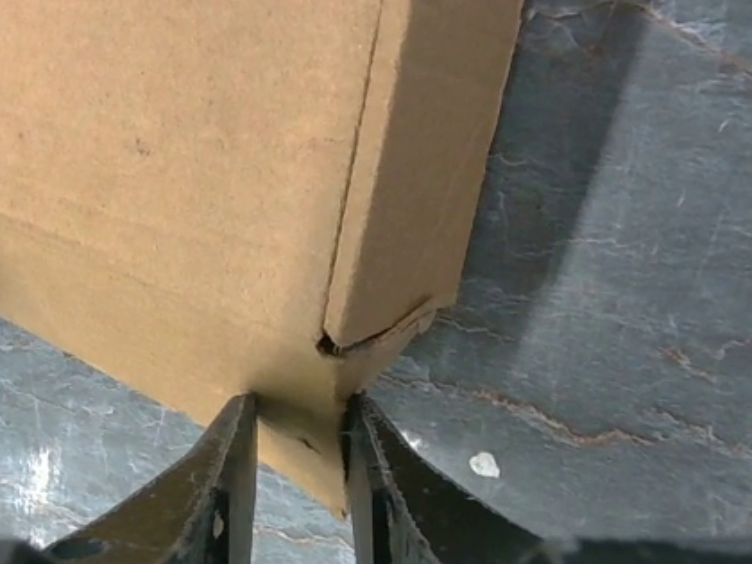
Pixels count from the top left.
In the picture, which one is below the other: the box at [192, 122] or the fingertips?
The fingertips.

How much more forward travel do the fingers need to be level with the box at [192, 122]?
Approx. 35 mm.

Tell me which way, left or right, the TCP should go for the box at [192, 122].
Left.

